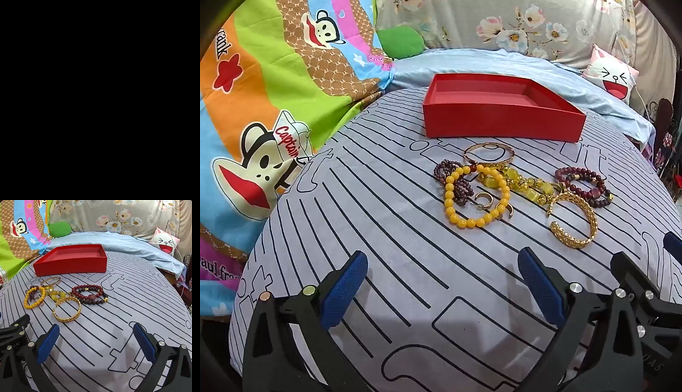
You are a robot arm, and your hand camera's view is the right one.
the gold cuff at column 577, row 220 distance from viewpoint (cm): 14
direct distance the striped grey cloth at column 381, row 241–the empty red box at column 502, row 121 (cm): 20
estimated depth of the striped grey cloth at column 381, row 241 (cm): 14
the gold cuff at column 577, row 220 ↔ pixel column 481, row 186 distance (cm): 10
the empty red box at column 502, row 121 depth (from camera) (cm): 22
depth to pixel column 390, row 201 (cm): 17
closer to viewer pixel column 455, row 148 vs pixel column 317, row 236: pixel column 317, row 236
